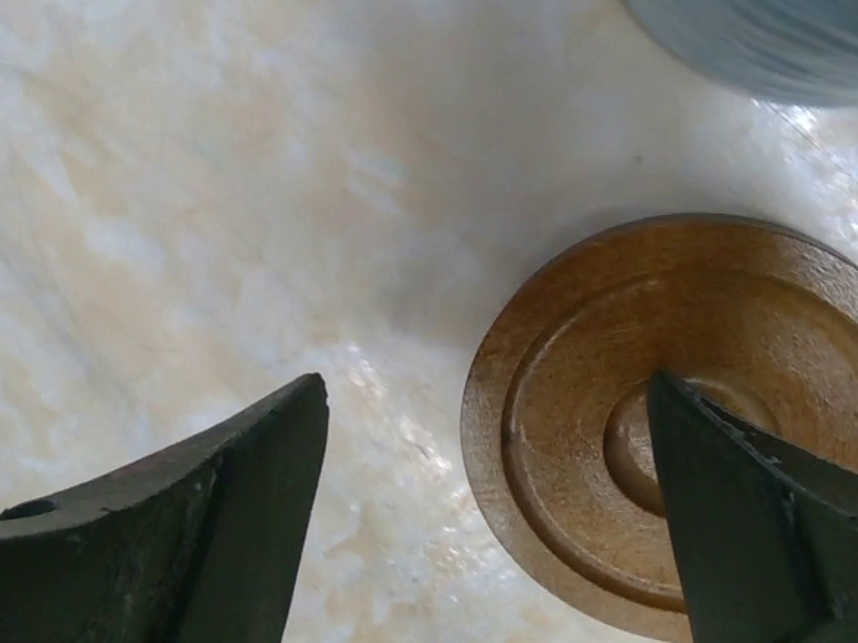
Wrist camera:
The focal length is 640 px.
Operator: What forward advance puts the fingertips level with the tan coaster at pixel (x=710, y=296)?
Robot: around 9 mm
Operator: Sideways distance, fingertips to the tan coaster?
Robot: right: 48 mm
